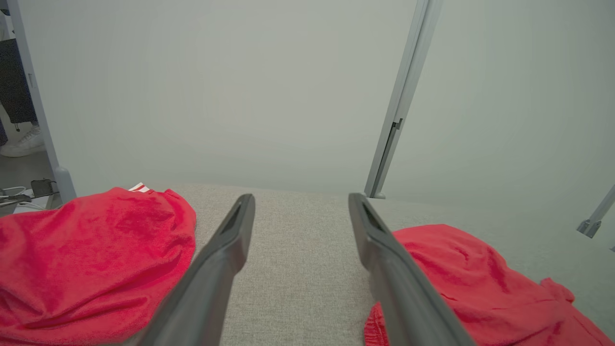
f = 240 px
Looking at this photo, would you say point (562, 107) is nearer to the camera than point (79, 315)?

No.

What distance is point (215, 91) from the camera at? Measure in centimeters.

63.3 cm.

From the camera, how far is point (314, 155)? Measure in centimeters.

74.0 cm.

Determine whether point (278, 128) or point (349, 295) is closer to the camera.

Point (349, 295).

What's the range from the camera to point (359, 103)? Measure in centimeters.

68.3 cm.

